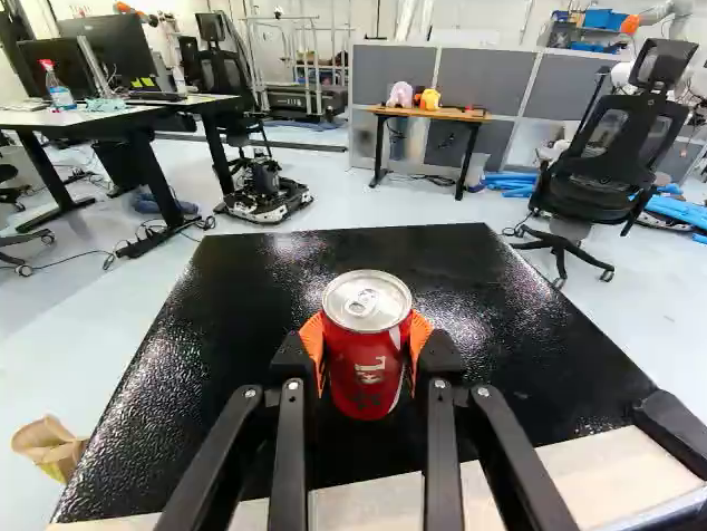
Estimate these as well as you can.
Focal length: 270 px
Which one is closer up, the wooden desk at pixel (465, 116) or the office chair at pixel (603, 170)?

The office chair.

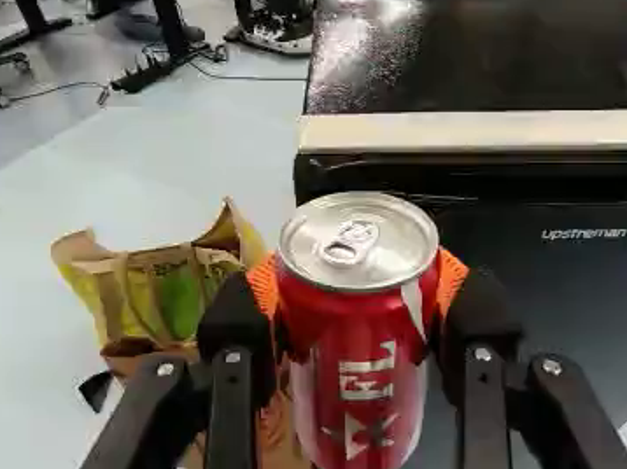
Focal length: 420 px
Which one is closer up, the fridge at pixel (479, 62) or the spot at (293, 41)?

The fridge at pixel (479, 62).

